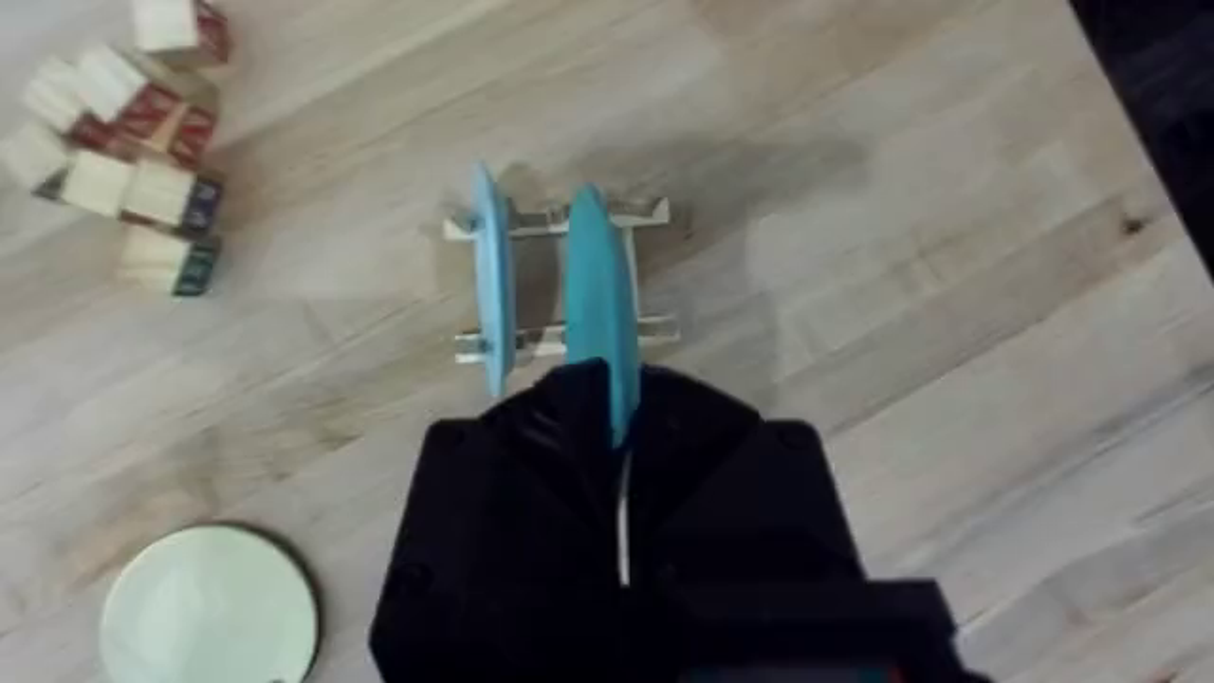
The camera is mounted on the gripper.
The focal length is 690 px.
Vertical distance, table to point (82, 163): 1.2 inches
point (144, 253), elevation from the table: 1.2 inches
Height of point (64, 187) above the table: 1.1 inches
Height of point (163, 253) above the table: 1.2 inches
